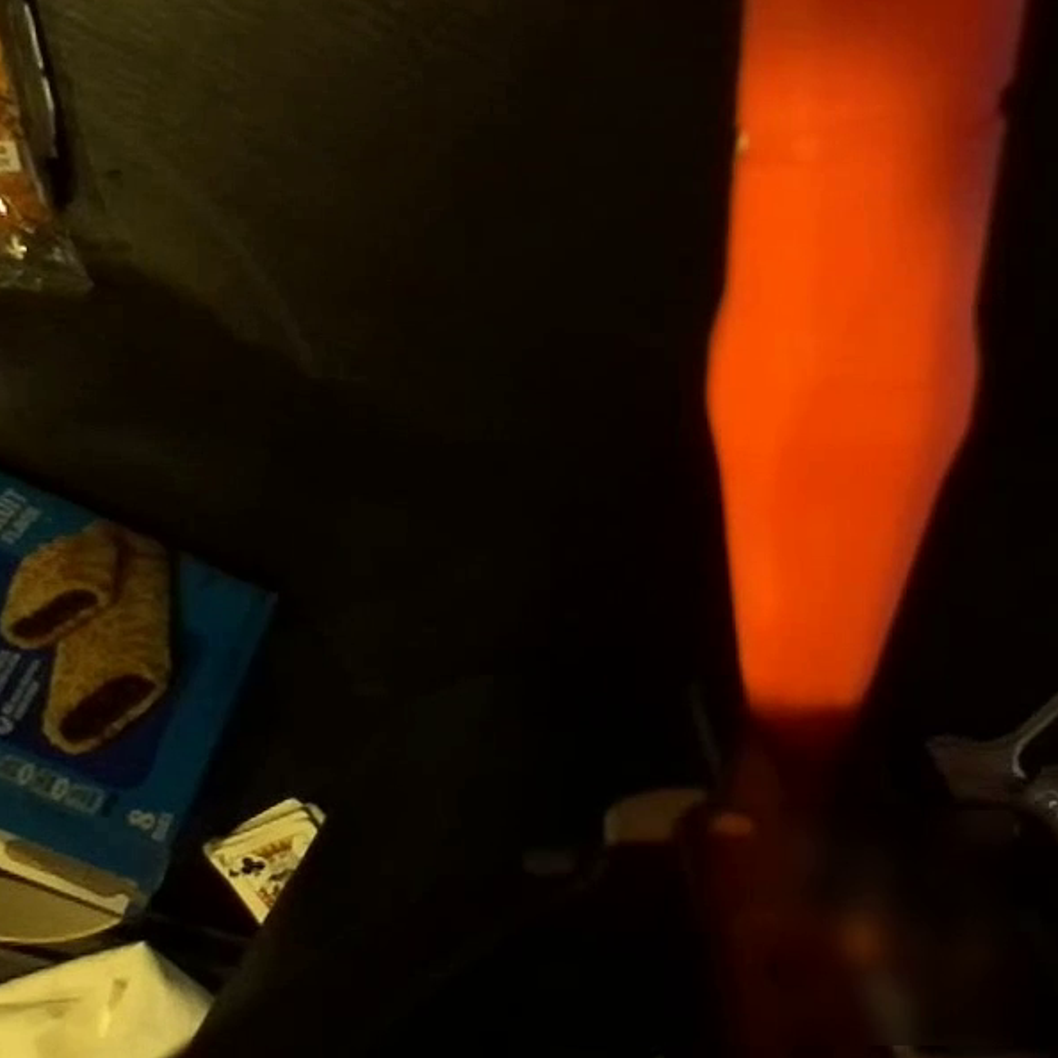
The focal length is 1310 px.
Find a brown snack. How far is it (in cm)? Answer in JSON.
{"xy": [111, 668], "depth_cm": 52.0}
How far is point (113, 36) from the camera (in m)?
0.46
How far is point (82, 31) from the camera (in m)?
0.46
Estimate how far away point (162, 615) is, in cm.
54.8
